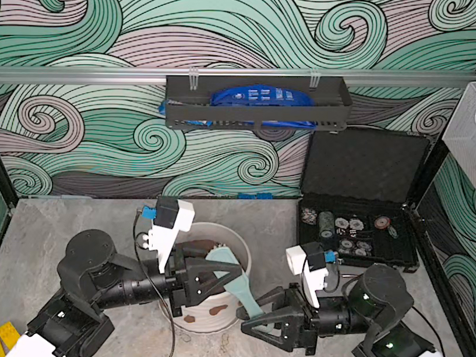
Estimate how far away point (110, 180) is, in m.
1.22
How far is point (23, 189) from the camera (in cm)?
124.8
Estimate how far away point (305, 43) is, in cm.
93.0
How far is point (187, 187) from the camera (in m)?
1.24
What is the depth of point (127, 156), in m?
1.17
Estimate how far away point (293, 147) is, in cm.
115.9
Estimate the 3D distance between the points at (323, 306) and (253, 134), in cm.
63.2
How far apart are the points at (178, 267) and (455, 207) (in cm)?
88.4
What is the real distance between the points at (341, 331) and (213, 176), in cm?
69.3
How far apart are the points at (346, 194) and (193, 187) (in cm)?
43.2
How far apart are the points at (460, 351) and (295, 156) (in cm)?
61.7
